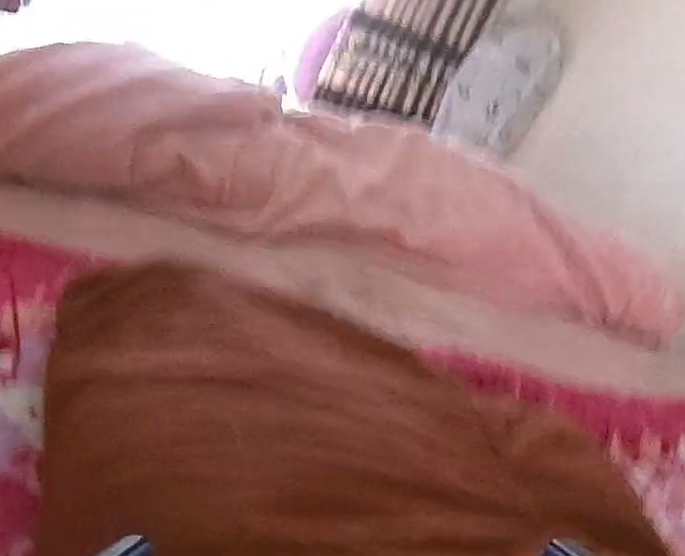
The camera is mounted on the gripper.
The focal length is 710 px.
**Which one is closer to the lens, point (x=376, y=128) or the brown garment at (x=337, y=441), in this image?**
The brown garment at (x=337, y=441)

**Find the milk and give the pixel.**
I can't find the milk in this picture.

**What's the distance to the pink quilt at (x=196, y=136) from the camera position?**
81 cm

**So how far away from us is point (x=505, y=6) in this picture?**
266 cm

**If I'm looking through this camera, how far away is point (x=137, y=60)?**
78 cm

